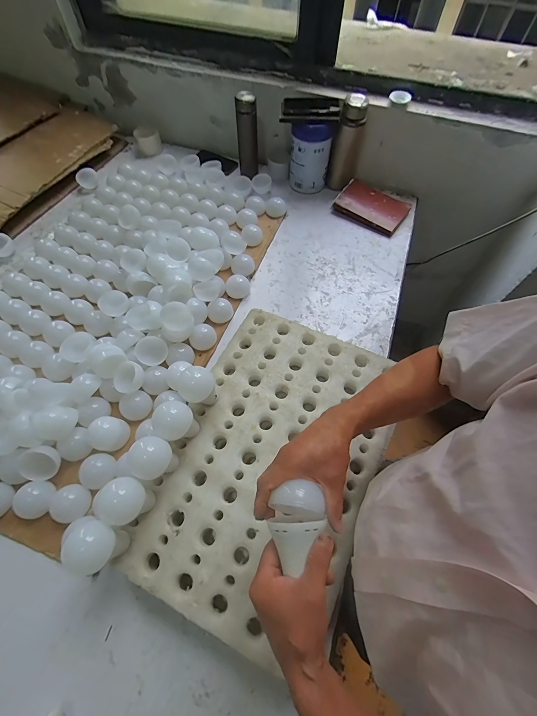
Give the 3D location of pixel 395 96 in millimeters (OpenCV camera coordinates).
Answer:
(355, -724, 843)

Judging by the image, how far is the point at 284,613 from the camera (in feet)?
0.891

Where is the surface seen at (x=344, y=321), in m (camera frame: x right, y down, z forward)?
(0.197, -0.092, 0.772)

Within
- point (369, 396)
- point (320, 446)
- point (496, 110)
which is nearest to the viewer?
point (320, 446)

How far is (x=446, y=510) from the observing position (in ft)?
0.893

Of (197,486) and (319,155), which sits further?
(319,155)

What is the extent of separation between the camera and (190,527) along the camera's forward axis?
0.492 meters

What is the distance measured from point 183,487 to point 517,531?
1.516 feet

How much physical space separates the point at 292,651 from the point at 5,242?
116.0cm

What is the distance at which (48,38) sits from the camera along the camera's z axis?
1032 millimetres

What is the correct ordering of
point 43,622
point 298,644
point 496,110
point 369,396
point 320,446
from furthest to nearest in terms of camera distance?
point 496,110
point 43,622
point 369,396
point 320,446
point 298,644

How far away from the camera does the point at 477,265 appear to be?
42.75 inches

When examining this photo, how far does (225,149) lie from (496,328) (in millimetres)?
1179

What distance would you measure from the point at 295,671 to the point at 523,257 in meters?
1.059

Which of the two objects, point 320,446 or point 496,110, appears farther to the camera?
point 496,110

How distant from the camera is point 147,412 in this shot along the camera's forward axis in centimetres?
64.7

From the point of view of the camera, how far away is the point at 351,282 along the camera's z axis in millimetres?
836

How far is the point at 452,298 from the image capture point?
1.236m

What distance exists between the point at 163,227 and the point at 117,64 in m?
0.669

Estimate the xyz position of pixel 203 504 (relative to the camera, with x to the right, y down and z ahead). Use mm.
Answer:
(-110, 251, 509)

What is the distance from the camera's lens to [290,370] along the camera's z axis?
2.073 feet

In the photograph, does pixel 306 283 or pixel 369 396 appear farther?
pixel 306 283

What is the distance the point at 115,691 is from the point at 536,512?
623 mm
